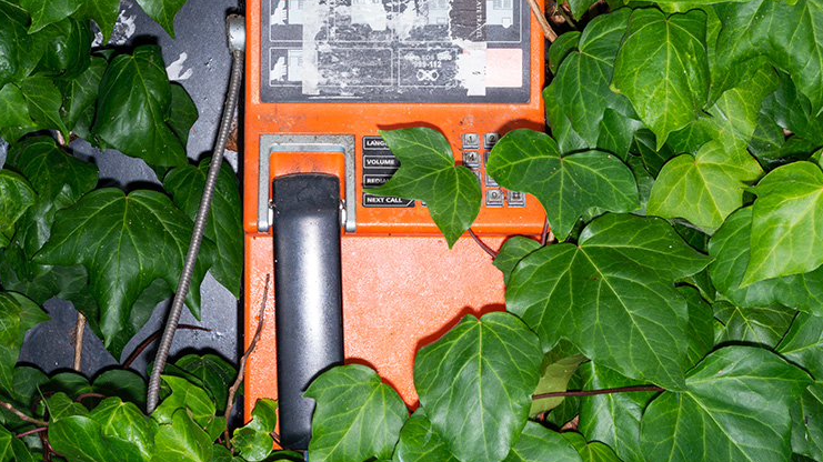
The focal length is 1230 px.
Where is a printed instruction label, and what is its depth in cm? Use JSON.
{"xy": [393, 30], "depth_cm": 94.6}
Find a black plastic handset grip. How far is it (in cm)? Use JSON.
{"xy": [305, 295], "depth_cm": 89.2}
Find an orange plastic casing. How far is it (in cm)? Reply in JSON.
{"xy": [385, 239], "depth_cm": 94.3}
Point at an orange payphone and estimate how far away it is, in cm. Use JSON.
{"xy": [333, 147], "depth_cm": 93.6}
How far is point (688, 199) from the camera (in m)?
0.799
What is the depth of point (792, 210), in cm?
73.6
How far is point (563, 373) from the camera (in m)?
0.828
